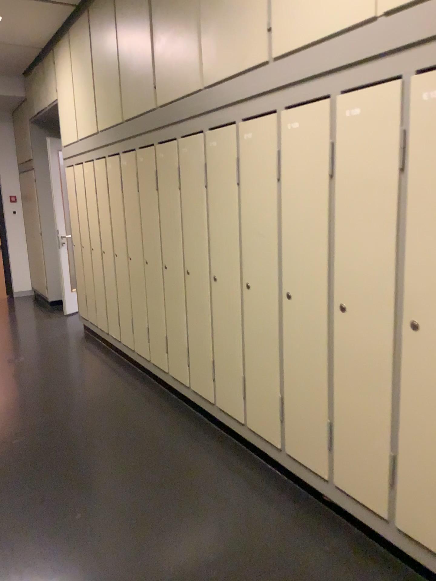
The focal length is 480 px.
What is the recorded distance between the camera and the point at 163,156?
10.2 feet

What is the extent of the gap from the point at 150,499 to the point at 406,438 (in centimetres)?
123

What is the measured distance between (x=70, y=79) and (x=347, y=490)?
4227mm

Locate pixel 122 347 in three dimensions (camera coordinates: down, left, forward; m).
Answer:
(0.56, 0.84, 4.27)

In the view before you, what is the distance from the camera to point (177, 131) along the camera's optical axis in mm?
2898

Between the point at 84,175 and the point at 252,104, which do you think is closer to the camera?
the point at 252,104

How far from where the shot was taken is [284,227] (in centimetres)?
212

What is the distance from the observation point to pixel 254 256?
92.1 inches

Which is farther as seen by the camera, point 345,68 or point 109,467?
point 109,467

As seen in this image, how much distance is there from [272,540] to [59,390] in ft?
7.23

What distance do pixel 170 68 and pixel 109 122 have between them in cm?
112

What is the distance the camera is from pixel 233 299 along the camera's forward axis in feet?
8.33

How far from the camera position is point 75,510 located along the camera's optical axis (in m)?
2.20

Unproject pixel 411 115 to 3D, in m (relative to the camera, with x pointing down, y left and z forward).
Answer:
(-0.53, -0.61, 1.51)

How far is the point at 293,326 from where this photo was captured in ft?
7.09

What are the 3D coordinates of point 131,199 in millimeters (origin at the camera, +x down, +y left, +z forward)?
(-641, 648, 3643)

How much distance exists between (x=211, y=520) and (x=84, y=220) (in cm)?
351

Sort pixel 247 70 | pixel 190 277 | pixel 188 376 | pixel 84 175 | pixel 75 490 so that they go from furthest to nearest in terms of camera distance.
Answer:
pixel 84 175 → pixel 188 376 → pixel 190 277 → pixel 75 490 → pixel 247 70

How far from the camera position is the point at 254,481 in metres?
2.37

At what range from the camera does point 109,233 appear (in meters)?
4.19

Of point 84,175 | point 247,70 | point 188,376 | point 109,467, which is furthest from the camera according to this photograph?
point 84,175

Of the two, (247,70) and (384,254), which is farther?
(247,70)

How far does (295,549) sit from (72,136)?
414cm
